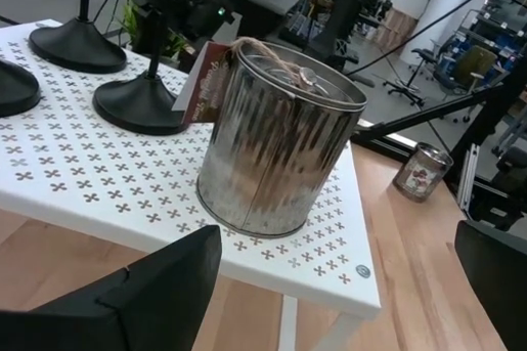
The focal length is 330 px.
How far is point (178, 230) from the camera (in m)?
0.175
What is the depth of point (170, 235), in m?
0.170
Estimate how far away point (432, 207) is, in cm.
64.8
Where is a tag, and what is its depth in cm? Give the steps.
Pixel: (202, 95)
Edge pixels: (190, 122), (227, 46)
Apparent size = sqrt((227 - 190)^2 + (122 - 46)^2) = 85 px
True size ≈ 4.9 cm
Distance = focal length * true size / apparent size = 330 * 4.9 / 85 = 19.0 cm
